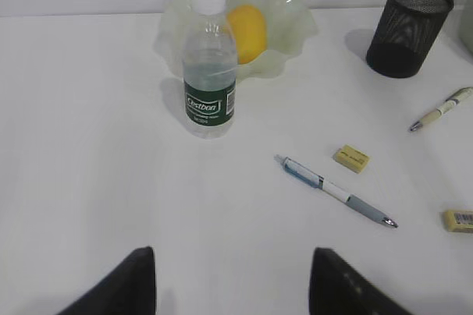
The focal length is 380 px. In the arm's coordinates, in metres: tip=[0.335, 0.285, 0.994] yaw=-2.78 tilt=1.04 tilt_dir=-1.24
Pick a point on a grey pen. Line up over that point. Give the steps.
Grey pen: pixel (291, 167)
Going straight down, the gripper lands: below the picture
Error right in the picture ≈ 0.086 m
Error up in the picture ≈ 0.230 m
Picture right, in the arm's axes = (cos(yaw), sin(yaw)) = (cos(-2.78), sin(-2.78)) = (-0.935, -0.354)
Picture up, in the arm's axes = (-sin(yaw), cos(yaw)) = (0.354, -0.935)
Move = error right × picture right + error up × picture up = 0.086 × (-0.935, -0.354) + 0.230 × (0.354, -0.935) = (0.001, -0.245) m
Target = tip + move = (0.335, 0.285) + (0.001, -0.245) = (0.336, 0.040) m
Length of the move = √(0.001² + (-0.245)²) = 0.245 m
Lined up already (within 0.02 m)? 0.245 ≥ 0.02, so no
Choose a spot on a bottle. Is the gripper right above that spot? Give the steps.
Bottle: pixel (210, 52)
Going straight down, the gripper lands: below the picture
Error right in the picture ≈ -0.011 m
Error up in the picture ≈ 0.283 m
Picture right, in the arm's axes = (cos(yaw), sin(yaw)) = (cos(-2.78), sin(-2.78)) = (-0.935, -0.354)
Picture up, in the arm's axes = (-sin(yaw), cos(yaw)) = (0.354, -0.935)
Move = error right × picture right + error up × picture up = -0.011 × (-0.935, -0.354) + 0.283 × (0.354, -0.935) = (0.110, -0.261) m
Target = tip + move = (0.335, 0.285) + (0.110, -0.261) = (0.445, 0.024) m
Length of the move = √(0.110² + (-0.261)²) = 0.283 m
Lined up (within 0.02 m)? 0.283 ≥ 0.02, so no
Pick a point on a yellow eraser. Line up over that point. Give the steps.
Yellow eraser: pixel (350, 157)
Going straight down, the gripper lands: below the picture
Error right in the picture ≈ 0.155 m
Error up in the picture ≈ 0.242 m
Picture right, in the arm's axes = (cos(yaw), sin(yaw)) = (cos(-2.78), sin(-2.78)) = (-0.935, -0.354)
Picture up, in the arm's axes = (-sin(yaw), cos(yaw)) = (0.354, -0.935)
Move = error right × picture right + error up × picture up = 0.155 × (-0.935, -0.354) + 0.242 × (0.354, -0.935) = (-0.059, -0.281) m
Target = tip + move = (0.335, 0.285) + (-0.059, -0.281) = (0.276, 0.004) m
Length of the move = √((-0.059)² + (-0.281)²) = 0.287 m
Lined up already (within 0.02 m)? 0.287 ≥ 0.02, so no
